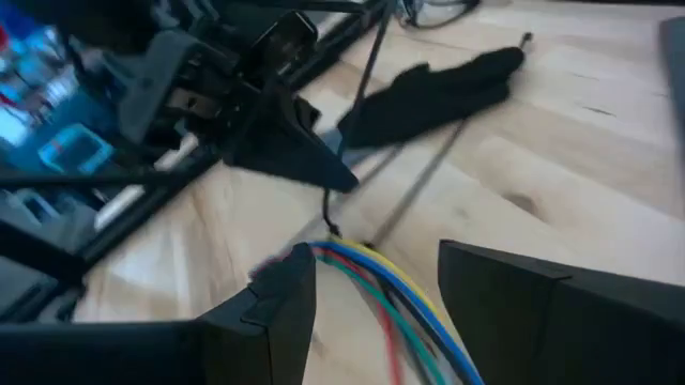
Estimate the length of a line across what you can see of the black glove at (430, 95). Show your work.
Physical size ≈ 19.8 cm
Opposite edges: (342, 131), (524, 58)
Apparent size = √((524 − 342)² + (131 − 58)²) = 196 px
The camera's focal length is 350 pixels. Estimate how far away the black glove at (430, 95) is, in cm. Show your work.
Depth = focal length × physical size / apparent size = 350 × 19.8 / 196 = 35.4 cm
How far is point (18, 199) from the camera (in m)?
2.28
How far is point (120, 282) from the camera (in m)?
0.49
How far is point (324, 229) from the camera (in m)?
0.34
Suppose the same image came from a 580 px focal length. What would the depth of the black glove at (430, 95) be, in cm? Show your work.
Depth = focal length × physical size / apparent size = 580 × 19.8 / 196 = 58.6 cm
